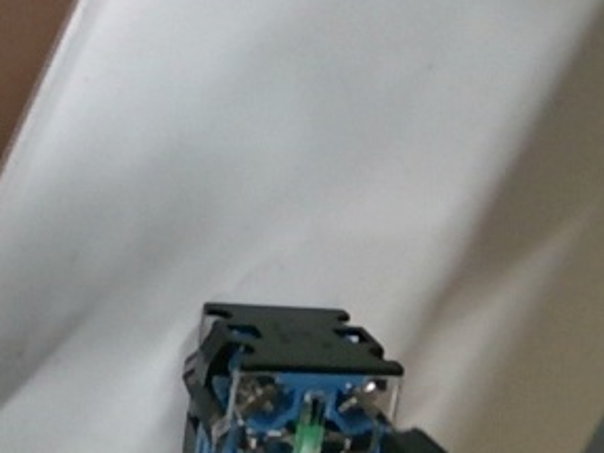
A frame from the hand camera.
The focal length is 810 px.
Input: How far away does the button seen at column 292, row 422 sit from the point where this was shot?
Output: 15.3 centimetres
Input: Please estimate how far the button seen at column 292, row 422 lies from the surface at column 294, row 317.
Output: 2.5 centimetres
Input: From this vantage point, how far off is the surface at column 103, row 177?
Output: 15.2 centimetres
